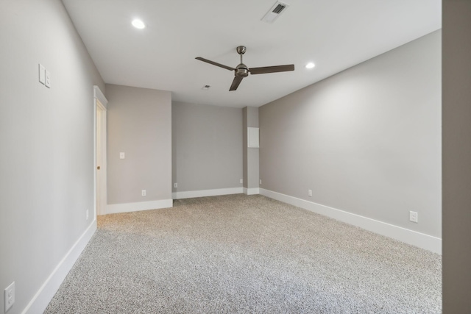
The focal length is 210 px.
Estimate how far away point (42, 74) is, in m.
1.464
